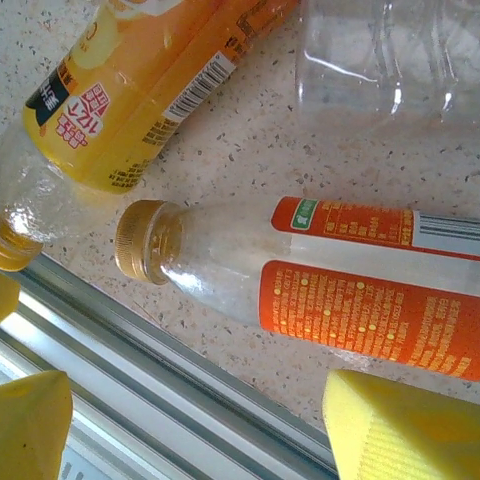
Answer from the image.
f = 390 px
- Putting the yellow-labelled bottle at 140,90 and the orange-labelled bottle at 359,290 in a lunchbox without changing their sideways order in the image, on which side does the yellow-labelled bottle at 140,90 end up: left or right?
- Left
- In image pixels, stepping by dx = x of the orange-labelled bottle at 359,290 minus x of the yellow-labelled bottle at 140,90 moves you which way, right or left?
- Right
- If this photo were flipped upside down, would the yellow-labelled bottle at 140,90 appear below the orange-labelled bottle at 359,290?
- Yes
